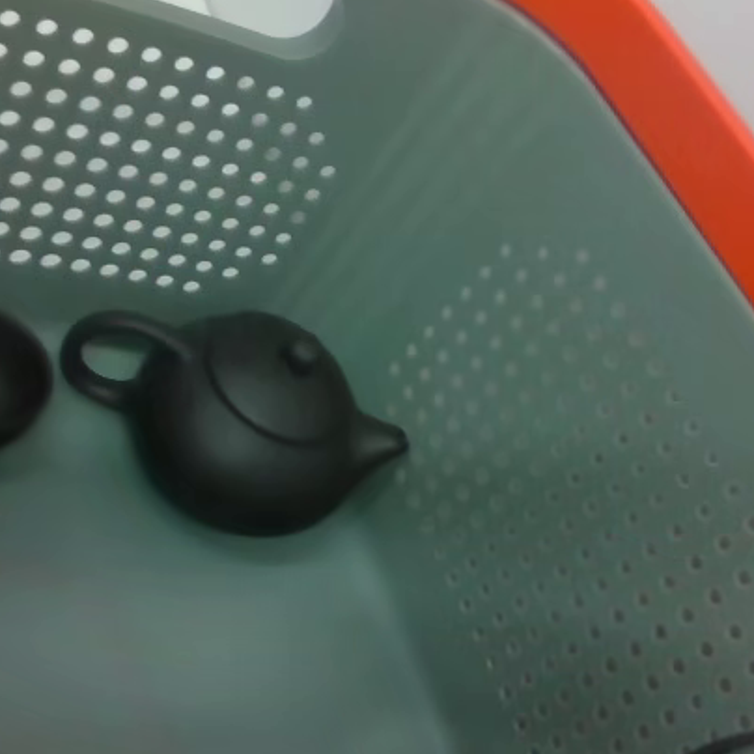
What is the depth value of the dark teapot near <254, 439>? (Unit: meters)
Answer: Around 0.352 meters
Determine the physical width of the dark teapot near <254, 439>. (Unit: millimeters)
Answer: Around 85 millimeters
